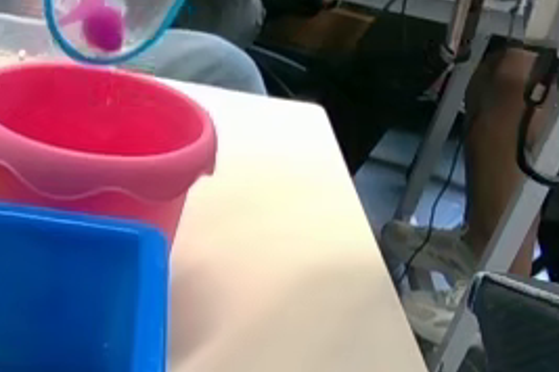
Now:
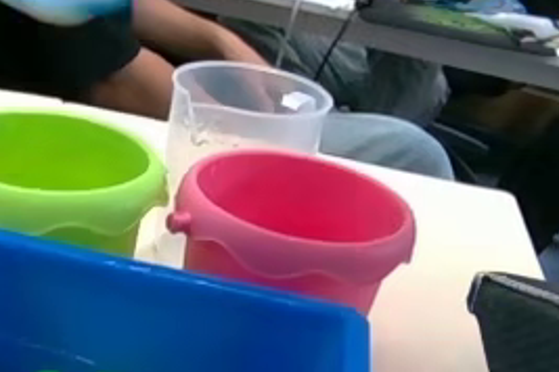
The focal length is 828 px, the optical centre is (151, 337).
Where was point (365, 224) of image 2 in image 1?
[162, 135]
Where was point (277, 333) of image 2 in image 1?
[70, 259]
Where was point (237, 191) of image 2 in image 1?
[22, 106]
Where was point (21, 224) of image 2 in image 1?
out of view
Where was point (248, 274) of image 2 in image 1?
[37, 198]
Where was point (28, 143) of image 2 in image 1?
out of view
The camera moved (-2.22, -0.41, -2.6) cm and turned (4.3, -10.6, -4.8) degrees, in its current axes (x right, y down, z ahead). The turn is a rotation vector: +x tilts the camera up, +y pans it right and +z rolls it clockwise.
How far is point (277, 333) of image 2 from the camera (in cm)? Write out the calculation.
Same point in image 1: (70, 259)
Lens distortion: small
Without the rotation = (70, 259) rotated by (-4.3, 10.6, 4.8) degrees = (228, 321)
Parallax in x = 228 - 277 = -49 px
Pixels from centre = 228 - 151 = 77 px
Depth = (focal length * move right - pixels from centre * move ahead) / parallax = (828 * (-2.22) - 77 * (-2.6)) / (-49) = (-1838.16 - (-200.2)) / (-49) = -1637.96 / (-49) = 33.4 cm
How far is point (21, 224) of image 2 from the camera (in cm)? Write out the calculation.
Same point in image 1: out of view, so can't triangulate
Depth by eye: about 35.4 cm
